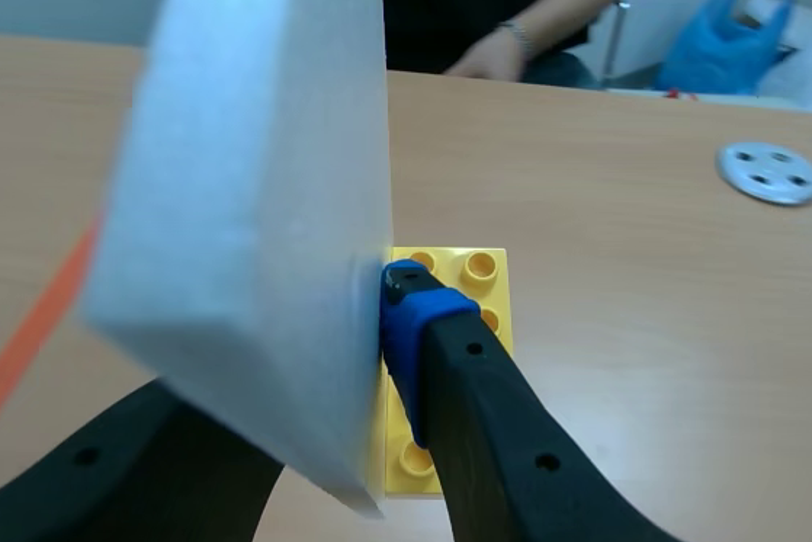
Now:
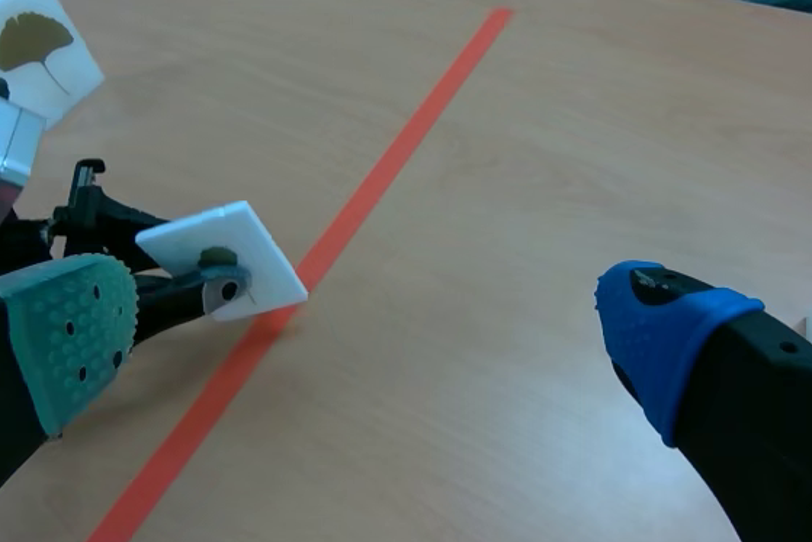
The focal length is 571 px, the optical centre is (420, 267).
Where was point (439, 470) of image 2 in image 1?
out of view
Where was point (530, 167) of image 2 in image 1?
hidden
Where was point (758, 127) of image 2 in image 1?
[466, 202]
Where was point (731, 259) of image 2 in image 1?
hidden
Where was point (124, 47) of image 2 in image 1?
out of view
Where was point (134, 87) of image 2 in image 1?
out of view
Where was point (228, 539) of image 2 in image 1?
out of view
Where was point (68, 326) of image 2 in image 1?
on the gripper
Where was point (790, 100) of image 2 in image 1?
[492, 169]
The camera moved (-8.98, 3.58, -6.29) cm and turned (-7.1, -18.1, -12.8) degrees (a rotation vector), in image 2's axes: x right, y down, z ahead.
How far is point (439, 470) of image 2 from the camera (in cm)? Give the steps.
Match in image 1: out of view, so can't triangulate
Estimated depth ≈ 30.6 cm
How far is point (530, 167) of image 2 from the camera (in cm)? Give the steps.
Match in image 1: hidden, so can't triangulate
Estimated depth ≈ 42.5 cm
